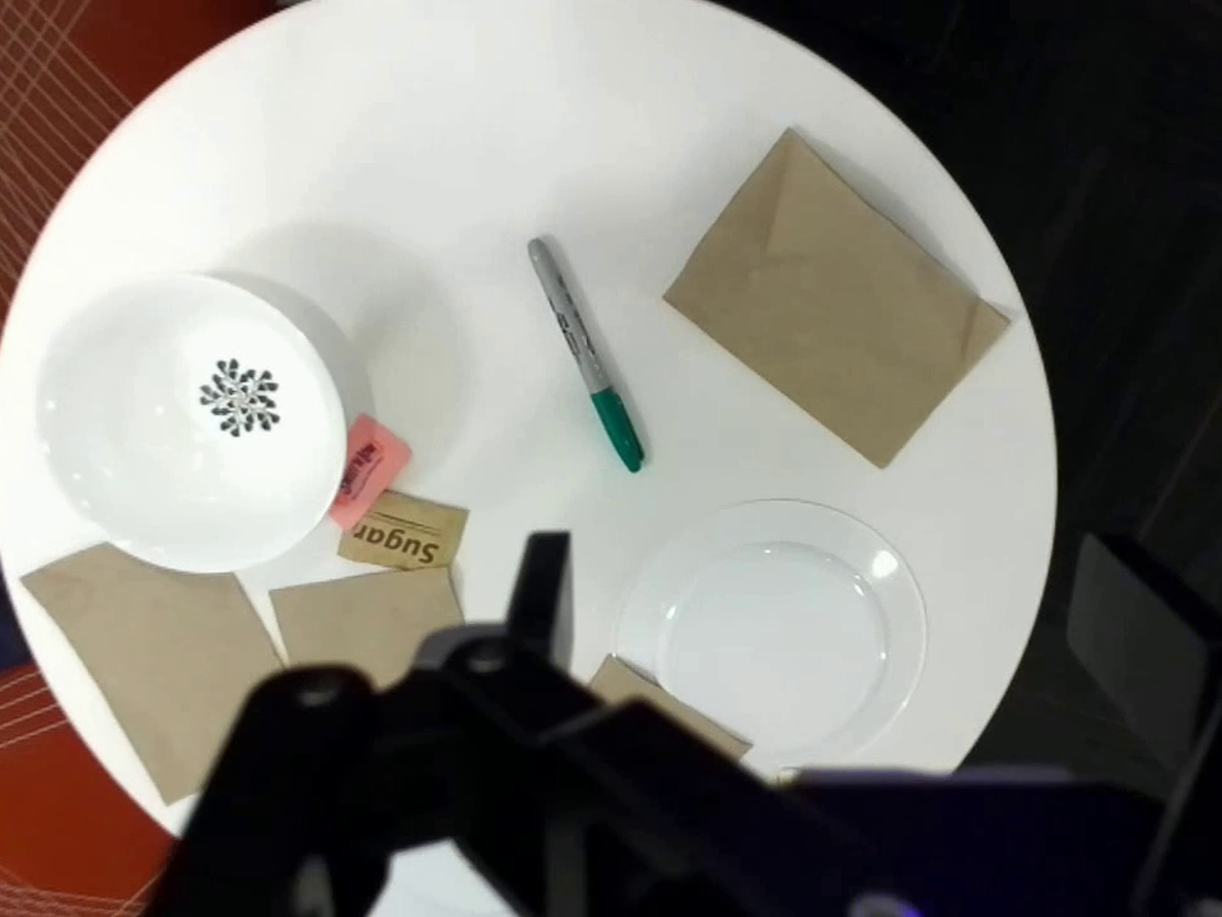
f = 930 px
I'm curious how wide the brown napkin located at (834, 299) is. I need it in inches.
about 4.2 inches

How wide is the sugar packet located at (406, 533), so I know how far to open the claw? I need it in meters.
about 0.057 meters

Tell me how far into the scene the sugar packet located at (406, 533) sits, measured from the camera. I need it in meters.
about 0.530 meters

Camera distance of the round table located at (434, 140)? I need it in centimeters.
about 47.5 centimeters

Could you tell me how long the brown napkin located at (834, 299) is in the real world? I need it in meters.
about 0.163 meters

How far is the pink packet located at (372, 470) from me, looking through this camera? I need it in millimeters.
about 520 millimeters

